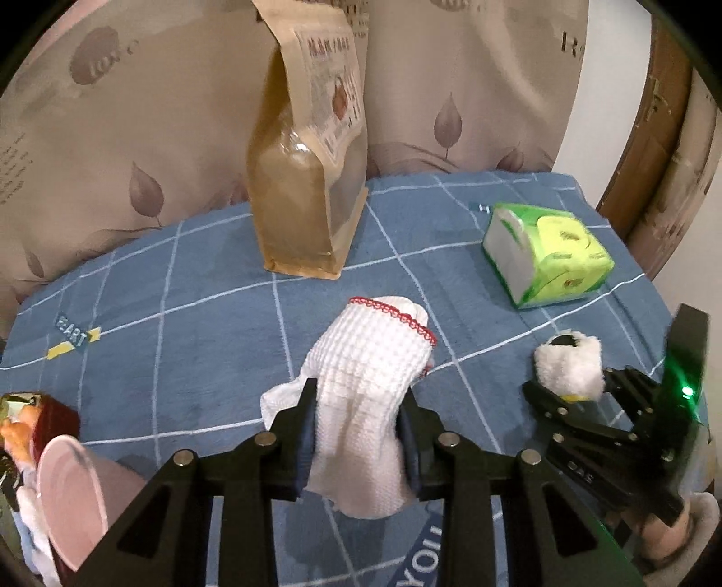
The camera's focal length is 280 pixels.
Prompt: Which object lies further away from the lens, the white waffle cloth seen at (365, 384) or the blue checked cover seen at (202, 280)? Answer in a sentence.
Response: Of the white waffle cloth seen at (365, 384) and the blue checked cover seen at (202, 280), the camera is farther from the blue checked cover.

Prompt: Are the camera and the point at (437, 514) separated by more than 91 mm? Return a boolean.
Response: True

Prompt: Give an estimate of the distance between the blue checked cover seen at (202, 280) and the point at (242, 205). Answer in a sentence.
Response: The blue checked cover seen at (202, 280) and the point at (242, 205) sit about 133 mm from each other.

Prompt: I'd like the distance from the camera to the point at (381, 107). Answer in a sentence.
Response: The distance between the lens and the point at (381, 107) is 288 mm.

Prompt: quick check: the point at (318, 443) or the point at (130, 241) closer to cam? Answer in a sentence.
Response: Between the point at (318, 443) and the point at (130, 241), the one that comes first in depth is the point at (318, 443).

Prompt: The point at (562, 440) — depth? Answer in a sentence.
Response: Along the camera's viewing axis, the point at (562, 440) is 121 mm out.

